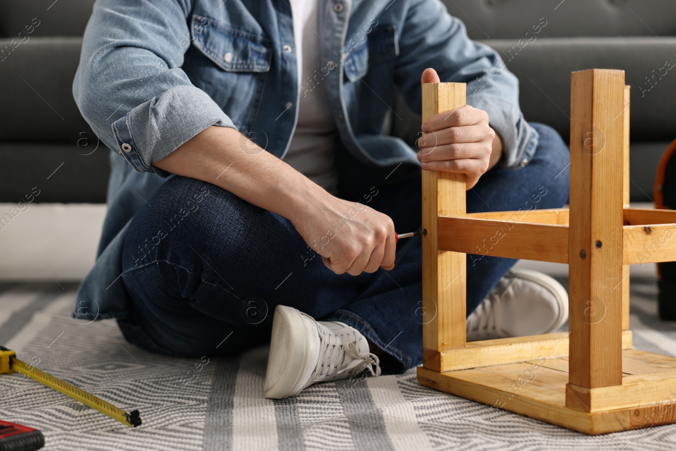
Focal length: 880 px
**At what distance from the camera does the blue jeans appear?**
130 cm

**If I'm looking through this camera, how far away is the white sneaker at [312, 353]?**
121 cm

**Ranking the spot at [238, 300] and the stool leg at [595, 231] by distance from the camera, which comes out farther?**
The spot at [238, 300]

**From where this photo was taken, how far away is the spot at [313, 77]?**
153 cm

